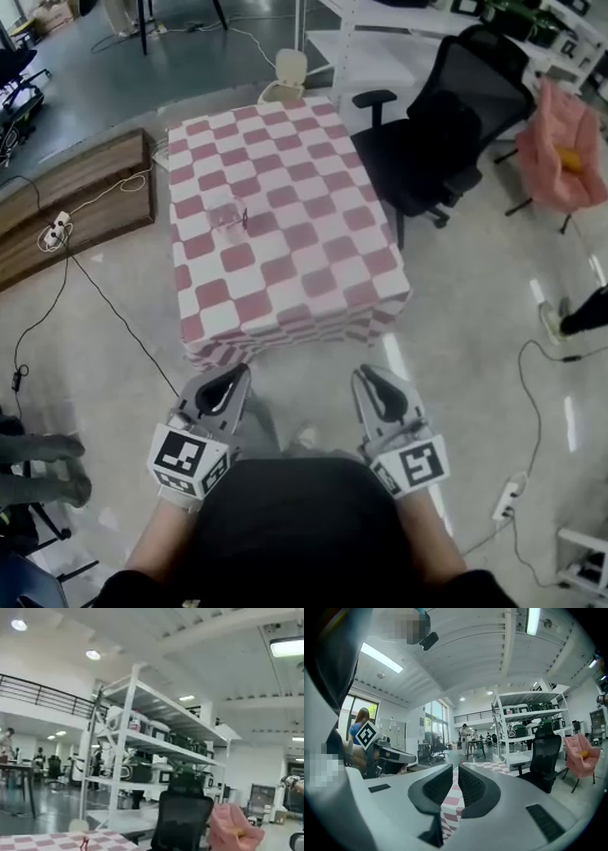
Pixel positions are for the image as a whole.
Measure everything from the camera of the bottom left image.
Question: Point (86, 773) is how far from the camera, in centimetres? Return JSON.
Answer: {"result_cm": 170}

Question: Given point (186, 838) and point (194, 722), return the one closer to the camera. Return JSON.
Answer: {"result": "point (186, 838)"}

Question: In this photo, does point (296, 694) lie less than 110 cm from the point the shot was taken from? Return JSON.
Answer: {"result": false}

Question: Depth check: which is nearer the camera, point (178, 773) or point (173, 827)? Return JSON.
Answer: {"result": "point (173, 827)"}

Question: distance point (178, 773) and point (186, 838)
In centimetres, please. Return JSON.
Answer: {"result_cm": 85}

